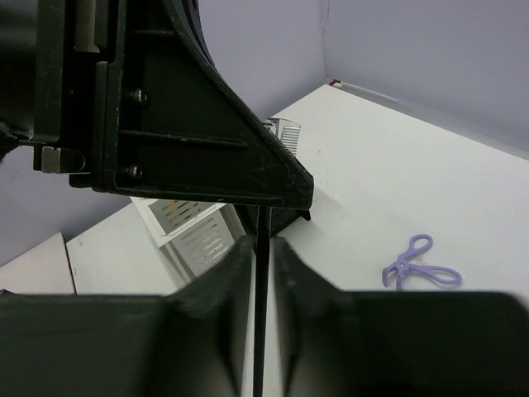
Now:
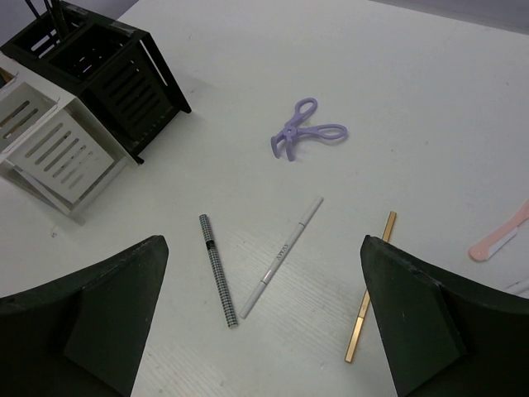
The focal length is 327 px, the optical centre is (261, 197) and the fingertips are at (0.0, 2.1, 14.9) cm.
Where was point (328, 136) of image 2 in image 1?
[440, 280]
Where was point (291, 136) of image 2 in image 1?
[403, 271]
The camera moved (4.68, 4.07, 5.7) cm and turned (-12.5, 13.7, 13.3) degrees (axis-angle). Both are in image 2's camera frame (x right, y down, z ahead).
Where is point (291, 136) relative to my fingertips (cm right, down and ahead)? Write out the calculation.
In image 1: (403, 271)
Lens distortion: small
Corrected for the turn = (403, 271) rotated by (12.5, -13.7, -13.3) degrees = (320, 173)
Shift in y = 173 - 136 = 37 px
Pixels from centre = 173 - 197 = -24 px
Depth = (focal length * move down - pixels from centre * move ahead) / shift = (327 * 4.07 - (-24) * 5.7) / 37 = (1330.89 - (-136.8)) / 37 = 1467.69 / 37 = 39.7 cm
Right of the camera = (x - centre x) * depth / focal length = (291 - 261) * 39.7 / 327 = 3.6 cm
Down from the camera = (y - centre y) * depth / focal length = (136 - 197) * 39.7 / 327 = -7.4 cm
From the fingertips = (right, down, depth) - fingertips = (3.6, -7.4, 39.7) - (0.0, 2.1, 14.9) = (3.6, -9.5, 24.8) cm
Would closing now pinch that exact spot? no
